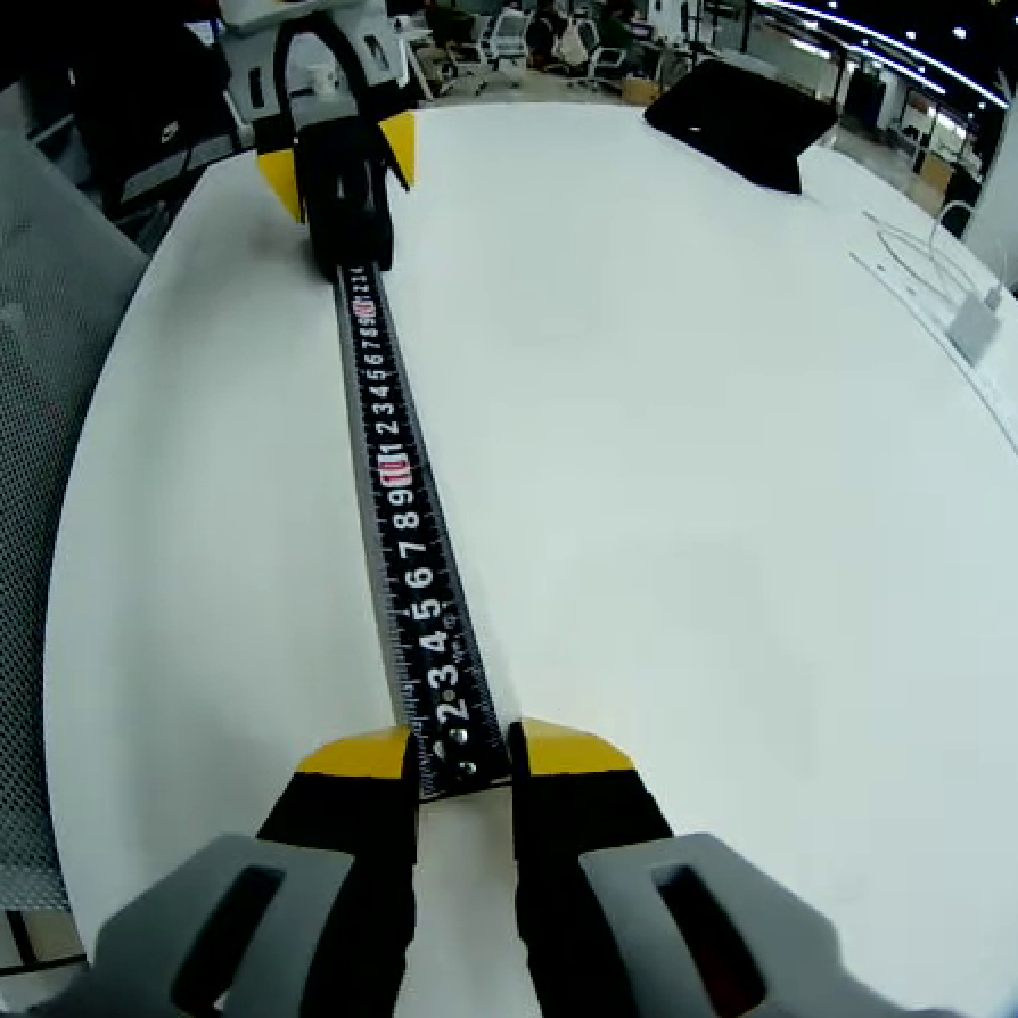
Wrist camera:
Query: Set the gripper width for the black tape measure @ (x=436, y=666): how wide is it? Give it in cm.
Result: approximately 2.5 cm
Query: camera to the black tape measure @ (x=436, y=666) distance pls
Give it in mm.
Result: approximately 124 mm
